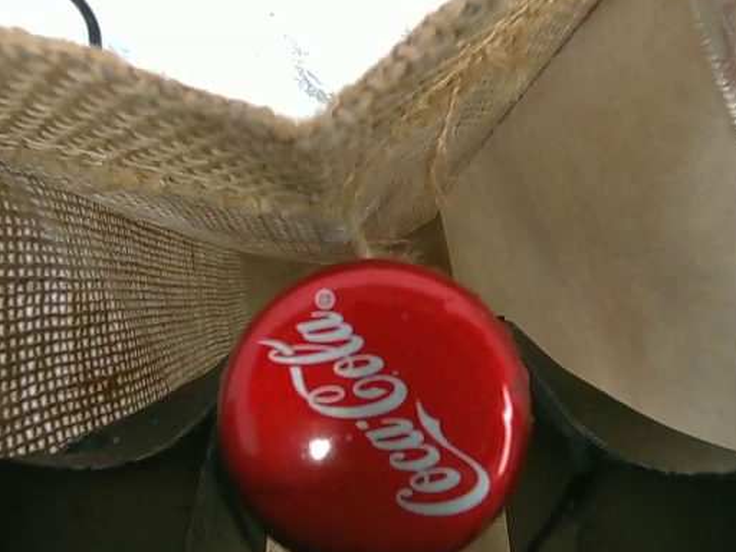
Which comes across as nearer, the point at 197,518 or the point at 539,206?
the point at 197,518

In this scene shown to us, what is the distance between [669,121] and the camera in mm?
88

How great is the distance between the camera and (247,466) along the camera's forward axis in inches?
2.88

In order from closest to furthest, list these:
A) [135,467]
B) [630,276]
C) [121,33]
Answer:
[135,467] < [630,276] < [121,33]

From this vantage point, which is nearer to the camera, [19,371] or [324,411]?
[324,411]

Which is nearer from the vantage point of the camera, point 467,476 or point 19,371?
point 467,476

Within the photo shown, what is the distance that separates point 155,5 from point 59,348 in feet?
0.90

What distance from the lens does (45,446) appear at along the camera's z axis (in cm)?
9.8

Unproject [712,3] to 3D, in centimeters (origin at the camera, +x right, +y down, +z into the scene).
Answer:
(4.6, -3.6, 7.1)

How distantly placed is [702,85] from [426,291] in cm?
5.0

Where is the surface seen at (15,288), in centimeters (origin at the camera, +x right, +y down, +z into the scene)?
(-5.7, 0.2, 9.4)

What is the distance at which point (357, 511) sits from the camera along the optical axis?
69 millimetres

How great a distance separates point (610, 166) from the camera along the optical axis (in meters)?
0.11

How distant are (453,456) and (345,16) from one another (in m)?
0.29

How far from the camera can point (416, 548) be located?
0.07m

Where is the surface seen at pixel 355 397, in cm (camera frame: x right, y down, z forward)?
(-0.1, 1.5, 7.1)

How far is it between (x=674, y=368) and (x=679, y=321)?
0.01 meters

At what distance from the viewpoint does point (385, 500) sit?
6.9cm

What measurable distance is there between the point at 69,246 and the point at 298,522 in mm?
72

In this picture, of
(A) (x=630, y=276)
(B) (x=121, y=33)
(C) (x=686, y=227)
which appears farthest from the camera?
(B) (x=121, y=33)

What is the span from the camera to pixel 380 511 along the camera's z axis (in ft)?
0.23

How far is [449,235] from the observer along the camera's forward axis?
0.912 feet

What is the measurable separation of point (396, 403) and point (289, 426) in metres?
0.01
